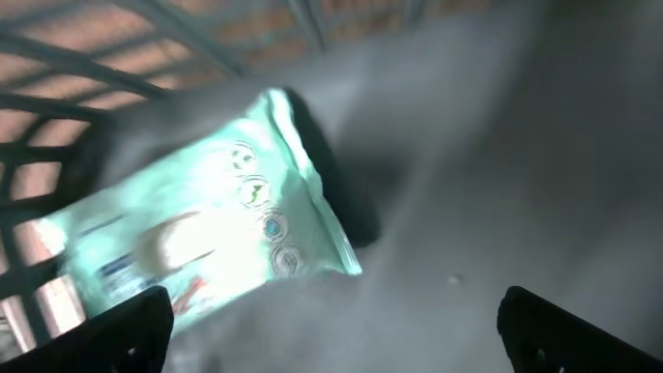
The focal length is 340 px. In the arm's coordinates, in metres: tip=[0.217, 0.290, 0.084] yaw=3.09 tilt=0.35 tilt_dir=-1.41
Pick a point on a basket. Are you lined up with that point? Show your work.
Basket: at (497, 155)
Going straight down, the gripper lands at: (340, 255)
Offset right in the image ≈ 0.069 m
Offset up in the image ≈ 0.043 m
Image right, in the arm's axes = (cos(yaw), sin(yaw)) = (cos(3.09), sin(3.09)) = (-0.999, 0.052)
Image up, in the arm's axes = (-sin(yaw), cos(yaw)) = (-0.052, -0.999)
Move = offset right × image right + offset up × image up = 0.069 × (-0.999, 0.052) + 0.043 × (-0.052, -0.999) = (-0.071, -0.039) m
Goal = tip + move = (0.217, 0.290) + (-0.071, -0.039) = (0.146, 0.251) m
Distance to move = √((-0.071)² + (-0.039)²) = 0.081 m
Lined up (within 0.02 m)? 0.081 ≥ 0.02, so no
